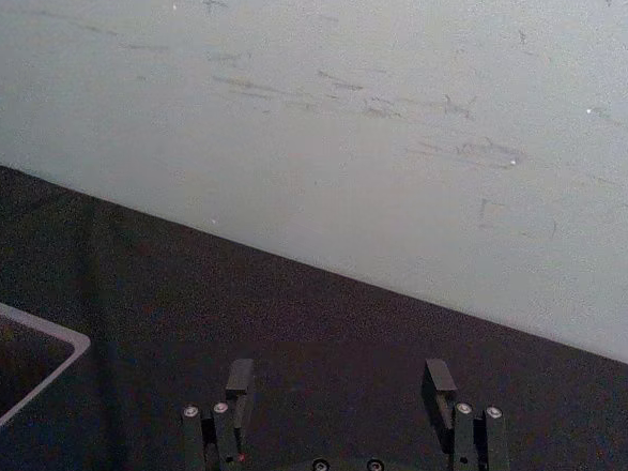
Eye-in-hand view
The depth at the surface at (219, 308) is 0.355 m.
Along the camera's viewing axis, the surface at (401, 364) is 0.339 m out.
In this photo, of the holder at (23, 364) and the surface at (302, 299), the one closer to the camera is the holder at (23, 364).
The photo places the surface at (598, 33) at a depth of 0.293 m.
With the surface at (111, 389) set to zero depth, the surface at (307, 314) sits at 0.095 m.
The range from the camera to the surface at (508, 388) is 0.337 m.
